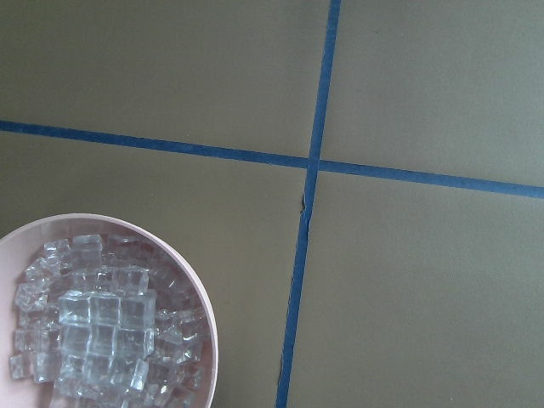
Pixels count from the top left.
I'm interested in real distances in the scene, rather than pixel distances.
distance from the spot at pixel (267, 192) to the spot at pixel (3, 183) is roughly 10.3 inches
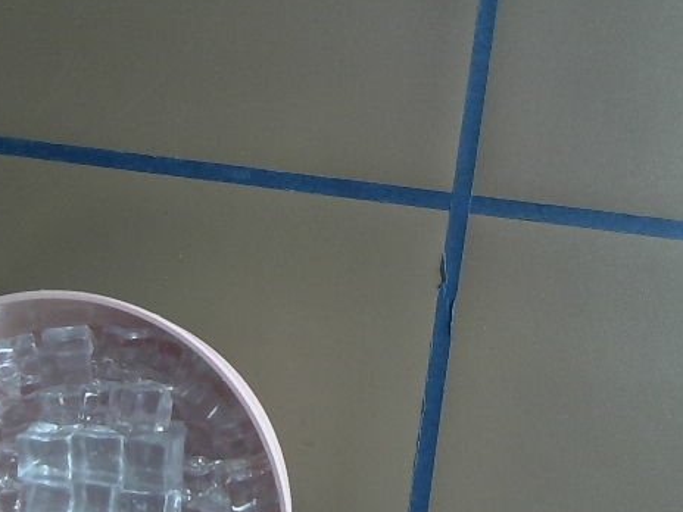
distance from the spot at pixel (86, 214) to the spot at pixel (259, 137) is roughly 4.2 inches
